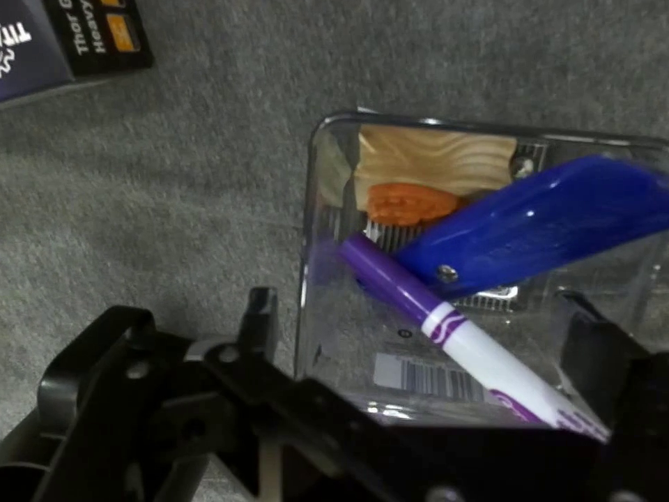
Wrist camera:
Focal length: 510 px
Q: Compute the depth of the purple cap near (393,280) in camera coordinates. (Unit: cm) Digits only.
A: 18.7
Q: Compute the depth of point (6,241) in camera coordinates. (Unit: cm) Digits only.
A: 27.2
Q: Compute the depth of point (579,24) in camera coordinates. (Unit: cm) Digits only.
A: 19.4
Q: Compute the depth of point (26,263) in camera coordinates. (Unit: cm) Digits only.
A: 27.5
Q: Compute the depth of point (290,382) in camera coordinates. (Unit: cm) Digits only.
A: 10.0
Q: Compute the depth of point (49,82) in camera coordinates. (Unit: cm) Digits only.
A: 17.6
